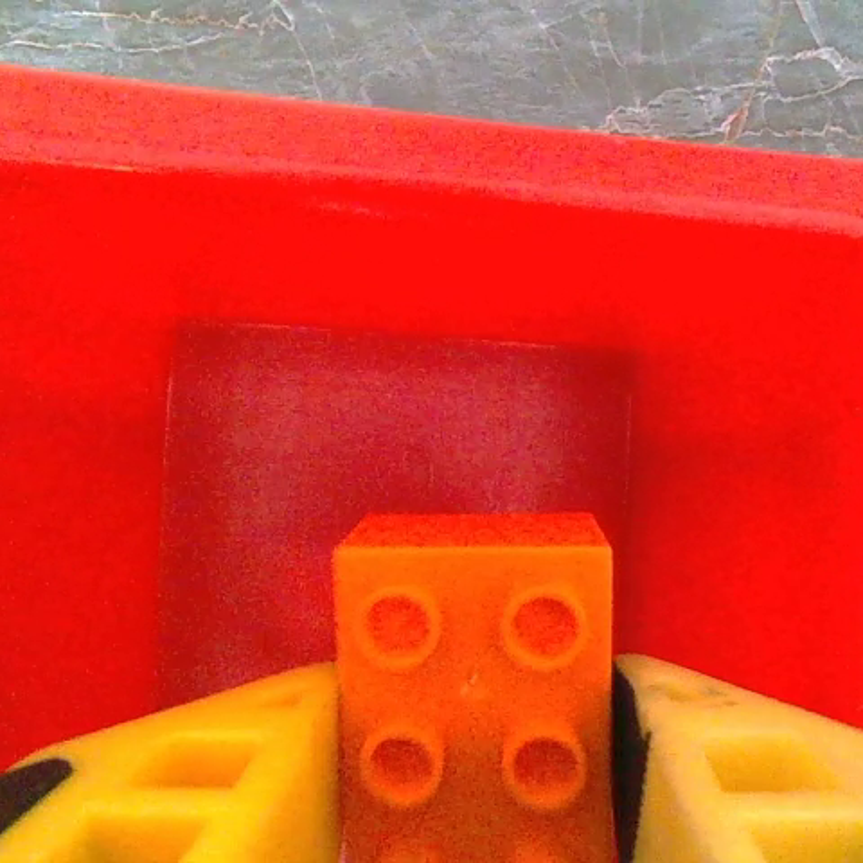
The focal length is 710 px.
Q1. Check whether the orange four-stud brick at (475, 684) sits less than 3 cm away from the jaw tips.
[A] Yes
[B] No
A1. A

